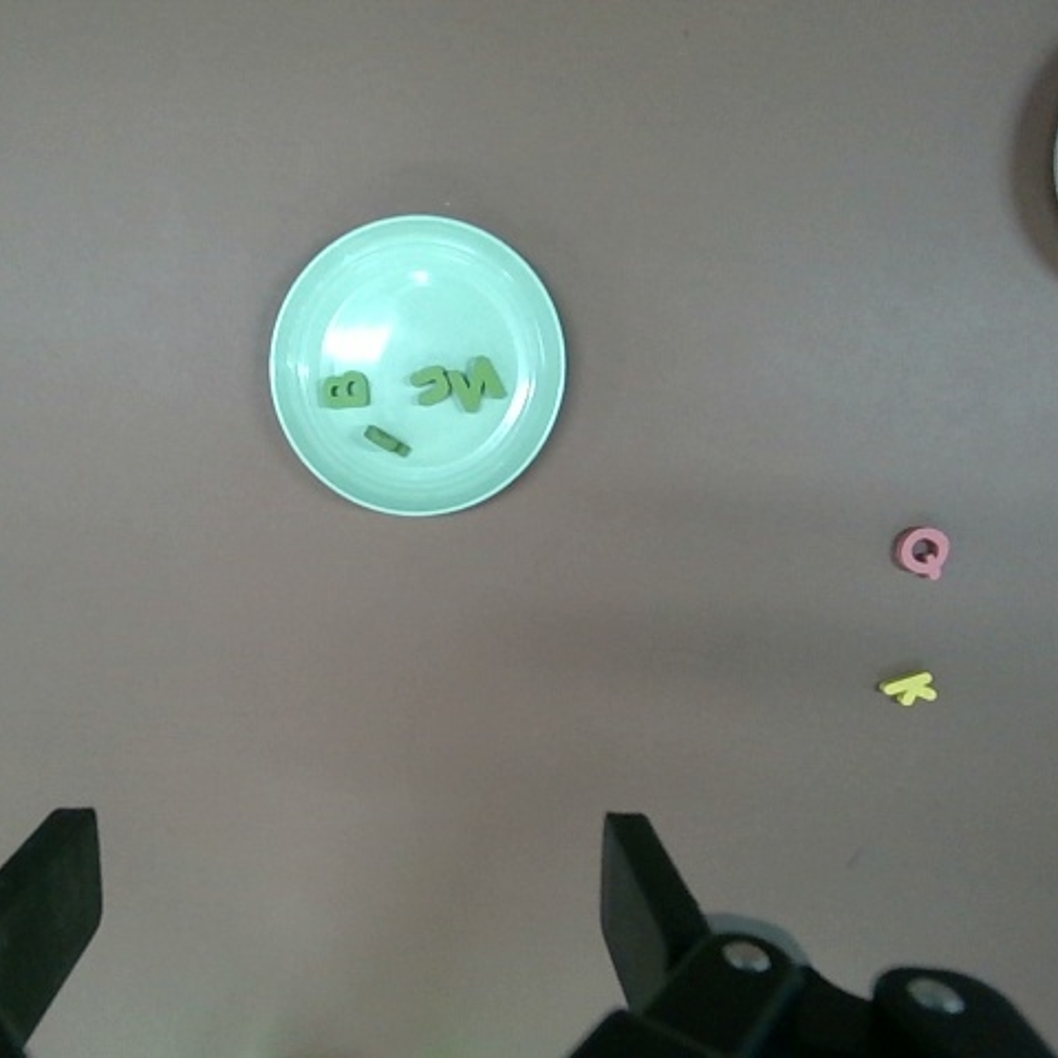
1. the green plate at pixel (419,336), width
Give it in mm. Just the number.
199
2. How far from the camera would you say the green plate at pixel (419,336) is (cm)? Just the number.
59.4
